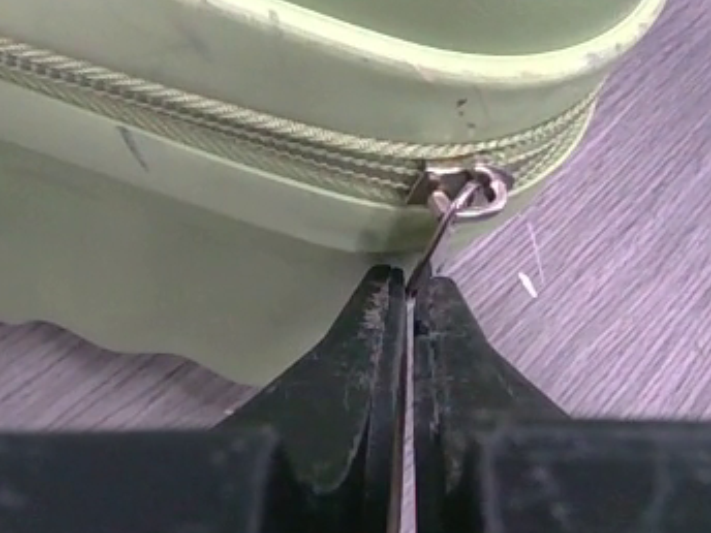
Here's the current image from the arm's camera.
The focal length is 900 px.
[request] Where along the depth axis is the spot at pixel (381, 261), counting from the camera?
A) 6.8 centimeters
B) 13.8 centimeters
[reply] B
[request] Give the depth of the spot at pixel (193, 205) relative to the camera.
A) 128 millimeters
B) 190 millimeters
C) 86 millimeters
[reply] A
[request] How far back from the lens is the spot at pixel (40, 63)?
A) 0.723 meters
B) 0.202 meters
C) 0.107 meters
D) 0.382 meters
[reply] C
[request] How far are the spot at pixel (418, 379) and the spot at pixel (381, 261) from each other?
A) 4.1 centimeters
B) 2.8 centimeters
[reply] A
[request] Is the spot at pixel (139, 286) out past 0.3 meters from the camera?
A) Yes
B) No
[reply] B
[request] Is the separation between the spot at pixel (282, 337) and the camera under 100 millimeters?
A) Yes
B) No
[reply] B
